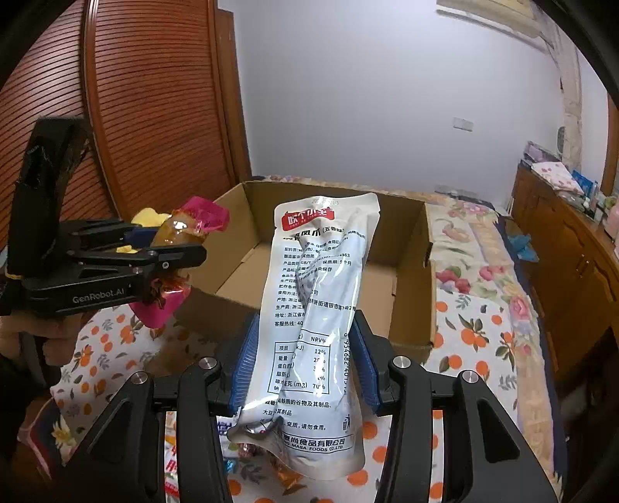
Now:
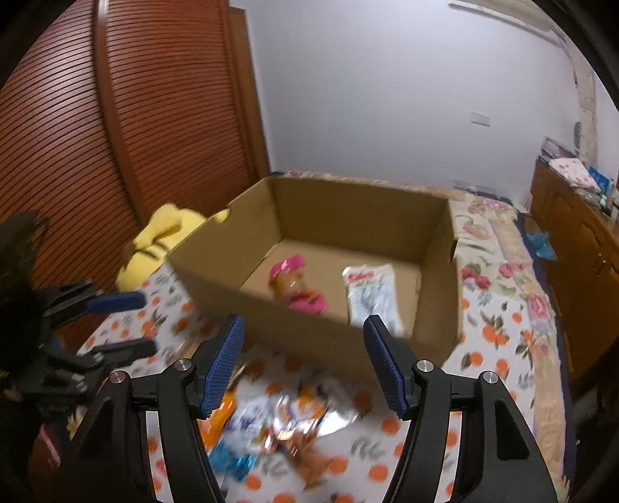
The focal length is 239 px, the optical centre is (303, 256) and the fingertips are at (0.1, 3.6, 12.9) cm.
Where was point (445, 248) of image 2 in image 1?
[421, 252]
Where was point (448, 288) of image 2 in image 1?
[423, 291]
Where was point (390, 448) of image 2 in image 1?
[368, 452]
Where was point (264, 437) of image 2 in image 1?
[241, 441]
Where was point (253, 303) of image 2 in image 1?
[231, 307]
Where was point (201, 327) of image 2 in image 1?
[178, 332]
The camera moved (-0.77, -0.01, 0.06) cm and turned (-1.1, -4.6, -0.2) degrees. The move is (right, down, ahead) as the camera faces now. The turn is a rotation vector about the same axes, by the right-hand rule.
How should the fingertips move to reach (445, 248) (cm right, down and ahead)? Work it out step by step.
In image 1: (421, 252)
Lens distortion: too large to triangulate
Estimated depth ≈ 24.3 cm
Right of the camera ≈ 16.6 cm
Down from the camera ≈ -0.9 cm
Offset = (right, down, depth) - fingertips = (16.6, -0.9, 24.3) - (0.1, 3.6, 12.9) = (16.5, -4.5, 11.4) cm
If I closed now, would that point be between the fingertips? no
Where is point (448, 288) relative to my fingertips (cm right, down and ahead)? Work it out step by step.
In image 1: (423, 291)
Lens distortion: too large to triangulate
Estimated depth ≈ 19.4 cm
Right of the camera ≈ 13.7 cm
Down from the camera ≈ 3.1 cm
Offset = (right, down, depth) - fingertips = (13.7, 3.1, 19.4) - (0.1, 3.6, 12.9) = (13.6, -0.5, 6.5) cm
If I closed now, would that point be between the fingertips? no
